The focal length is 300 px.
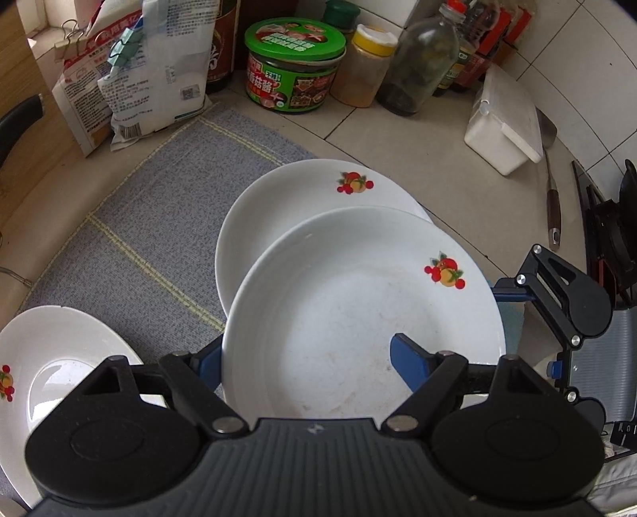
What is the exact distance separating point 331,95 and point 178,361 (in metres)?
0.342

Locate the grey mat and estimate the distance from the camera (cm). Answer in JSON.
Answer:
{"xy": [159, 223], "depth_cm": 21.4}

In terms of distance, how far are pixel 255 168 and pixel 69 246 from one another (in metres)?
0.182

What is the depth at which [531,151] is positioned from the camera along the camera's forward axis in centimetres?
28.6

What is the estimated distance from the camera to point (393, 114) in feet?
1.106

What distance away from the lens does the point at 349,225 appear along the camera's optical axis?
157 millimetres

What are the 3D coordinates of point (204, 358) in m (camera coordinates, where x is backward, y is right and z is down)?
(-0.103, -0.042, 0.035)

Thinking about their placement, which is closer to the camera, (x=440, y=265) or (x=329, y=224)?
(x=329, y=224)

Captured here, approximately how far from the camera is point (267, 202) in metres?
0.220

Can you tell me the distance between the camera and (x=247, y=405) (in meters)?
0.122

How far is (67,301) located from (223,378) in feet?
0.550

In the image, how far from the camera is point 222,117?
26.5 cm

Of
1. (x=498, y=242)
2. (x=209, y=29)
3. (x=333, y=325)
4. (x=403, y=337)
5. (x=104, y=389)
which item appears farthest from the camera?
(x=498, y=242)

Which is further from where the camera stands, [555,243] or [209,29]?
[555,243]

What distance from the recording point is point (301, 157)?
26.9cm

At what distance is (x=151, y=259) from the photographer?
20.3cm

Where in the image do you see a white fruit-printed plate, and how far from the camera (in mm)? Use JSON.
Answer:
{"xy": [358, 314], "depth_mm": 164}

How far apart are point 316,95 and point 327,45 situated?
2.35 inches

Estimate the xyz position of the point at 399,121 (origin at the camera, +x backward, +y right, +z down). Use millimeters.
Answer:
(-333, 106, -183)
